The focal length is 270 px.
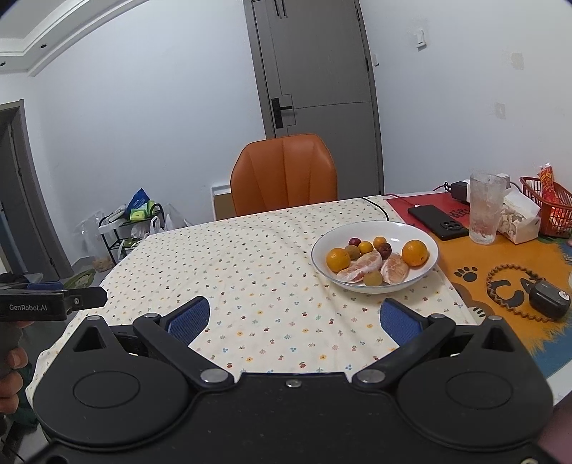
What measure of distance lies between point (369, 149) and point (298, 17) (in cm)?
124.5

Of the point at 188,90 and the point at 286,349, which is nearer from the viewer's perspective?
the point at 286,349

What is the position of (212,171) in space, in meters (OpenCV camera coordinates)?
(-0.664, -0.521, 2.071)

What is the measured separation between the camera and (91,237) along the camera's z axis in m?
2.105

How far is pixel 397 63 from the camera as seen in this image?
131.0cm

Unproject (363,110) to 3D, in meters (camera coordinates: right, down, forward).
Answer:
(0.546, -0.992, 1.900)

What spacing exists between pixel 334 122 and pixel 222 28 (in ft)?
3.981

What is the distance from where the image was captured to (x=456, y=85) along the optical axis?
83.7 cm

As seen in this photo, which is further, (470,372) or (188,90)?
(188,90)

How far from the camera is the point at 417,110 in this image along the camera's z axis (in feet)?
4.155

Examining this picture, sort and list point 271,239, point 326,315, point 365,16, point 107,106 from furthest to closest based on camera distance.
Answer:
point 107,106 → point 365,16 → point 271,239 → point 326,315

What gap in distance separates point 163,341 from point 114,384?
0.026 metres

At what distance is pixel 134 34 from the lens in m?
1.476

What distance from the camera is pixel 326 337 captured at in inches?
12.53

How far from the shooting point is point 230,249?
58.8 cm

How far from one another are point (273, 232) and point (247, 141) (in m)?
1.582

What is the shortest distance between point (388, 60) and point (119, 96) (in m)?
2.161

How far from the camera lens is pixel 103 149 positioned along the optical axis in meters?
1.888

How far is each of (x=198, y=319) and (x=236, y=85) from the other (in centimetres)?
209.7

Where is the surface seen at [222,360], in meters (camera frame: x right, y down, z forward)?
(-0.092, 0.160, 0.306)

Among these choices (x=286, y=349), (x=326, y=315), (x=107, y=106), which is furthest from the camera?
(x=107, y=106)

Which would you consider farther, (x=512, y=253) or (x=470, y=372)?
(x=512, y=253)

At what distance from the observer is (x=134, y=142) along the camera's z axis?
6.244 feet
